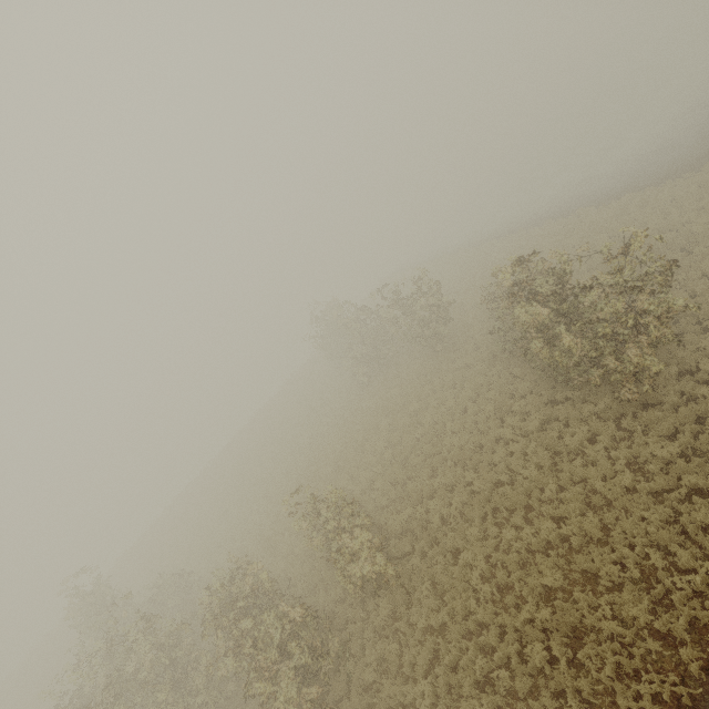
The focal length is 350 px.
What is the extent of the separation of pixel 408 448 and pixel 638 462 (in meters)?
9.44

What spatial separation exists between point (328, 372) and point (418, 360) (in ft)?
43.2

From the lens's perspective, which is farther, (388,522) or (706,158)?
(706,158)

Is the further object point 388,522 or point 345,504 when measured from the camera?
point 388,522

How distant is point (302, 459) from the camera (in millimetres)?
25609

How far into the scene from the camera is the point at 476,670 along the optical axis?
9.42 meters

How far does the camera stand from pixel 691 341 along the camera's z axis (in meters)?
12.4

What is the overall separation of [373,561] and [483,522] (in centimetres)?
431

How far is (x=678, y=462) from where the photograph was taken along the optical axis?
969 centimetres

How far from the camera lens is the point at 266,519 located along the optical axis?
22906mm

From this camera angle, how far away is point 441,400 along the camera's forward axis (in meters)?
19.5

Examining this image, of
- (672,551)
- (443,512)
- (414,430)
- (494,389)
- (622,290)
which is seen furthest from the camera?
(414,430)

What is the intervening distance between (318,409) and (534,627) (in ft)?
75.0

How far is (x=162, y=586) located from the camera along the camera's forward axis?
20328 mm

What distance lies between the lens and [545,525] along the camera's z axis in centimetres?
1086

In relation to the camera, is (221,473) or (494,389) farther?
(221,473)

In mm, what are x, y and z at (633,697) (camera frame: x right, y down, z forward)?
(5980, 7360, 7609)

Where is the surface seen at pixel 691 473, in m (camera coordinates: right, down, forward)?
(9.22, 3.25, 9.69)

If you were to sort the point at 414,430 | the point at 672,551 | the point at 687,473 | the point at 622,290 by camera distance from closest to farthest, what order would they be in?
the point at 672,551, the point at 687,473, the point at 622,290, the point at 414,430

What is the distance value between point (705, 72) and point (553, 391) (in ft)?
114

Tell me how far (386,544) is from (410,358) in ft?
44.9

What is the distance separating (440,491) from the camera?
47.9 feet
